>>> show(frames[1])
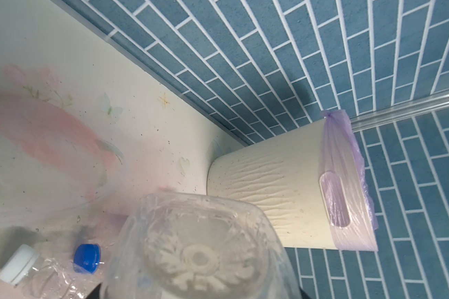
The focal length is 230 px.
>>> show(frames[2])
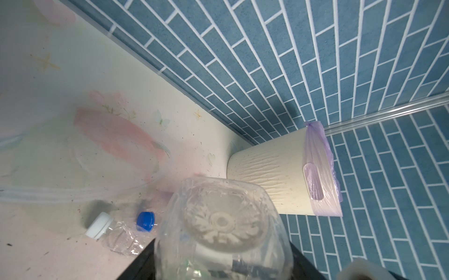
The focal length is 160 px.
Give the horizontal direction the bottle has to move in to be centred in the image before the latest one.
right
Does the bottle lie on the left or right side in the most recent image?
left
